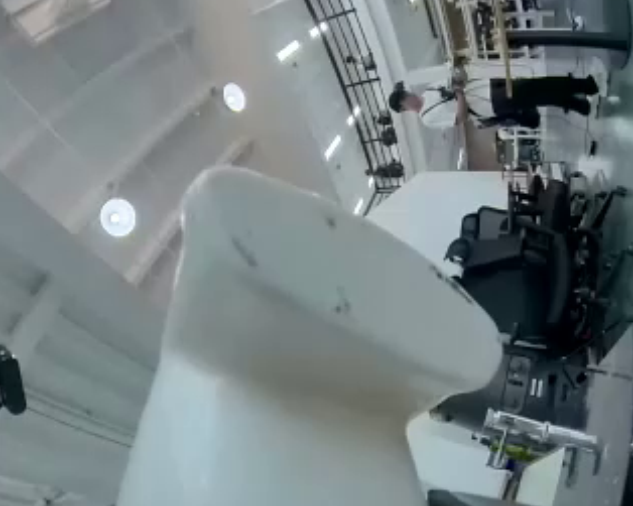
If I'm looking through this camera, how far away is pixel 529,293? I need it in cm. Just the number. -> 175.0
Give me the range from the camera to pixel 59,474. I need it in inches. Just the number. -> 44.3
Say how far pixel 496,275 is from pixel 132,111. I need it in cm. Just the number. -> 603.1
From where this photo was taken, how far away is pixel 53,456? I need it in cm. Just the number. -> 112.7
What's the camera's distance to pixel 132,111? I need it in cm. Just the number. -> 497.9
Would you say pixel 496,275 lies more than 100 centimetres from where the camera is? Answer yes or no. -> yes
